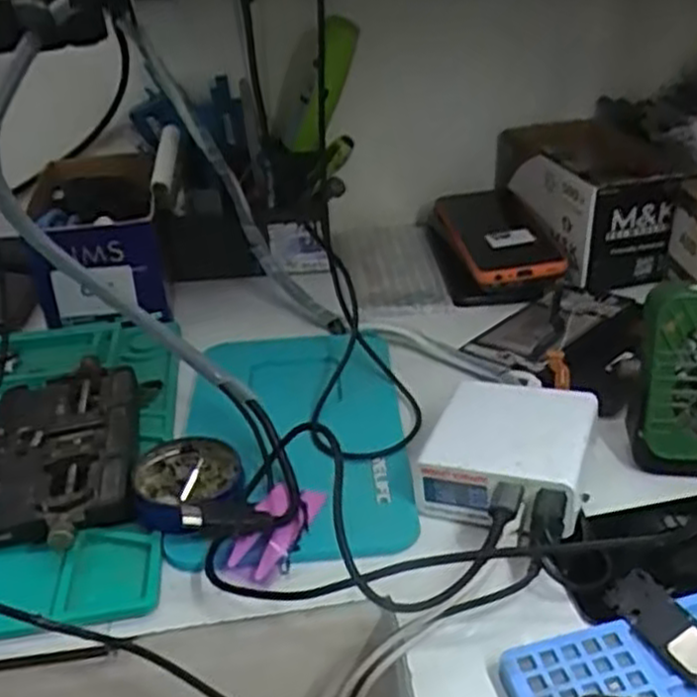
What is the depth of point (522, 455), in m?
0.433
